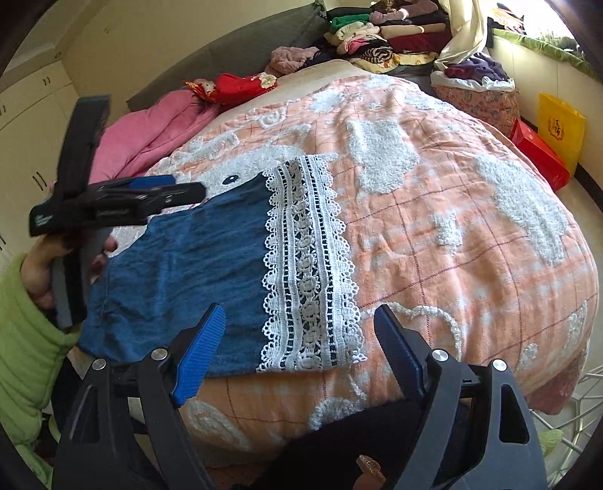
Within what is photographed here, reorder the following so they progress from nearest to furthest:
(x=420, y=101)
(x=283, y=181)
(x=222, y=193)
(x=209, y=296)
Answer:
(x=209, y=296)
(x=283, y=181)
(x=222, y=193)
(x=420, y=101)

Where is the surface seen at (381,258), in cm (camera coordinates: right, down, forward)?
(6.1, 0.8, 16.5)

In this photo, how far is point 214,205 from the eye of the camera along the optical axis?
26.4 centimetres

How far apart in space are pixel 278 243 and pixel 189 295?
0.336 ft

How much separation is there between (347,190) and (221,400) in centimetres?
22.6

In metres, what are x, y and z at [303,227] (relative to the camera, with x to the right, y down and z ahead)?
(0.003, -0.016, 0.191)

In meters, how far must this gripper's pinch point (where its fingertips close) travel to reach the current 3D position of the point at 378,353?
0.06

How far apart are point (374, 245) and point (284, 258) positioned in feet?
0.23

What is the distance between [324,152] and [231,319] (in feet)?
0.73

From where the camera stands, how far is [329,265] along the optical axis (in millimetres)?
159

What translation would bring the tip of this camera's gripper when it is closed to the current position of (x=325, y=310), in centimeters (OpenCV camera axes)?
(1.5, 0.2, 0.8)

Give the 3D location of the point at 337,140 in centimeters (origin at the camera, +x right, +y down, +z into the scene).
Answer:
(5.3, -14.6, 29.1)

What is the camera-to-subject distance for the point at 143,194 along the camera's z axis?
0.432ft

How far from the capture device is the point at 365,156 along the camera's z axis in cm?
24.6

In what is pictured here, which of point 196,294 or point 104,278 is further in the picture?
point 104,278

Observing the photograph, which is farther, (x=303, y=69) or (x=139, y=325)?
(x=303, y=69)

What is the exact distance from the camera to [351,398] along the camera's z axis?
0.13m

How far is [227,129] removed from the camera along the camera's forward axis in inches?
23.37

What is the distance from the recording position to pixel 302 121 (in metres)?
0.41

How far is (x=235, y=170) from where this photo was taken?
0.36 meters

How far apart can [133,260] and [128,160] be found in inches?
23.38

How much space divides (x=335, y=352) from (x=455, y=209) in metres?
0.15

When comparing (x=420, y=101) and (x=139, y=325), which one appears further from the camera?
(x=420, y=101)

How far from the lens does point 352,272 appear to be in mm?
161

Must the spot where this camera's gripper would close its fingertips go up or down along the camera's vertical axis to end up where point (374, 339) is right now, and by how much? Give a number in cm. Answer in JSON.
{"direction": "down", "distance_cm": 2.3}

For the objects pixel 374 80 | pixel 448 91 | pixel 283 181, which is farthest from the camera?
pixel 448 91

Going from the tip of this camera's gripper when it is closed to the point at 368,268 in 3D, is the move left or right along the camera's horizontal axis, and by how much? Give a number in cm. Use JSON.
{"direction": "right", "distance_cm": 5.0}
